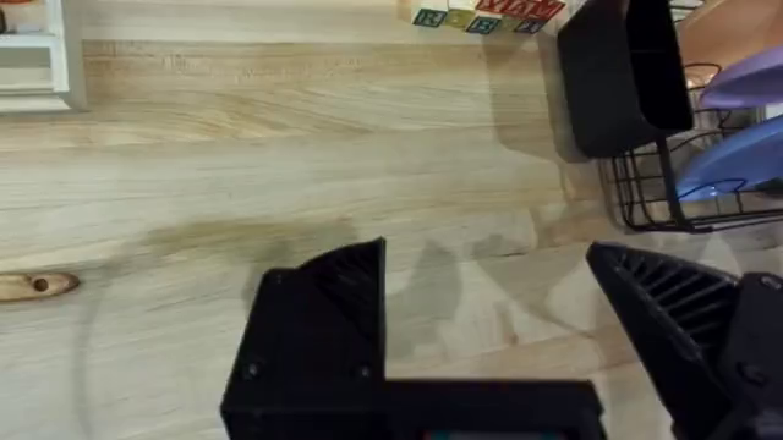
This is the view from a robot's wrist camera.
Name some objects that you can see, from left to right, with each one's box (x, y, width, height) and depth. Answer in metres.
wooden handle: [0, 274, 80, 28], 0.327 m
wooden letter block: [447, 10, 29, 19], 0.463 m
wooden letter block: [466, 15, 36, 19], 0.472 m
wooden letter block: [499, 16, 23, 16], 0.484 m
wooden letter block: [514, 18, 33, 16], 0.493 m
black utensil holder: [558, 0, 134, 158], 0.380 m
black dish rack: [601, 109, 182, 124], 0.516 m
blue plate: [677, 115, 106, 87], 0.485 m
purple plate: [700, 46, 83, 63], 0.431 m

